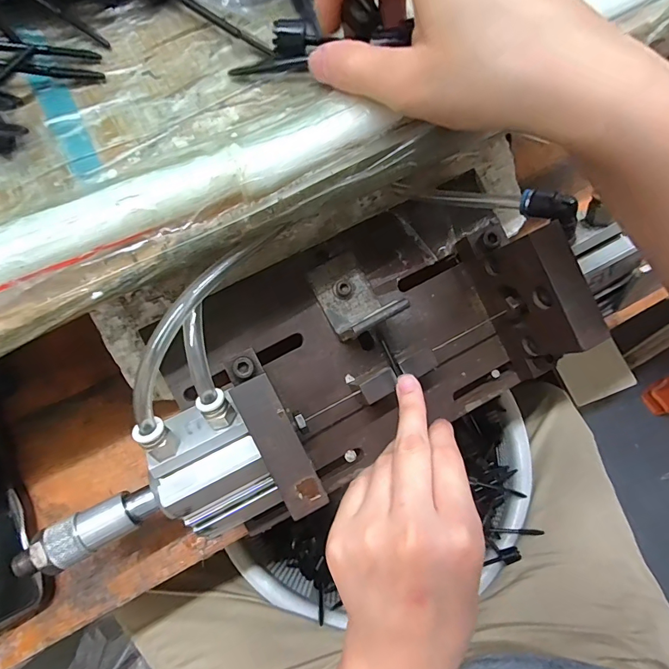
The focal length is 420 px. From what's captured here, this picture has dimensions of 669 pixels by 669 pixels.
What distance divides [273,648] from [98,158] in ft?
1.34

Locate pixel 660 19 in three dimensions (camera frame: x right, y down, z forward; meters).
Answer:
(0.174, -0.166, 0.244)

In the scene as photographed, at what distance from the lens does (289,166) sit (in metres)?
0.20

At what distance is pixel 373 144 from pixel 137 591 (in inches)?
11.75

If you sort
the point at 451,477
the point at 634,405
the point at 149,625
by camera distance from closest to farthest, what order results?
the point at 451,477
the point at 149,625
the point at 634,405

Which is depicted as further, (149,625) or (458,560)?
(149,625)

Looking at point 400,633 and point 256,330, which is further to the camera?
point 256,330

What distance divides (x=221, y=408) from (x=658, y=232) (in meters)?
0.21

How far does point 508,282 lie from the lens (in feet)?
0.85

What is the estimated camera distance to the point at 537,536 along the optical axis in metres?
0.42

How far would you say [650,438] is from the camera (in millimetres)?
1023

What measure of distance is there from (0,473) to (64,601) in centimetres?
9.5

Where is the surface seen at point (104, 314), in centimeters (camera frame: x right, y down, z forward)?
(-14.6, -1.1, 26.7)

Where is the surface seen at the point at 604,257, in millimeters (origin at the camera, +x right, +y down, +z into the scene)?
(151, -41, 243)

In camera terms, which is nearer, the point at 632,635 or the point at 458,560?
the point at 458,560

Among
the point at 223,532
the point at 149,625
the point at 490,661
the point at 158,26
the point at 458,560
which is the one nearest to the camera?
the point at 458,560

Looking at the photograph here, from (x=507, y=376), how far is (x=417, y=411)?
10.6 cm

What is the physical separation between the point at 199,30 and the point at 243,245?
4.91 inches

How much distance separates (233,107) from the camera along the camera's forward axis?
0.718ft

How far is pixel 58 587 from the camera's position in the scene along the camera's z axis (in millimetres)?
257

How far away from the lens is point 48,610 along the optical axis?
252 mm

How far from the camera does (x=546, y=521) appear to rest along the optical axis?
42.3 centimetres

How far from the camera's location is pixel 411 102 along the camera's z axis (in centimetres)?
18.4
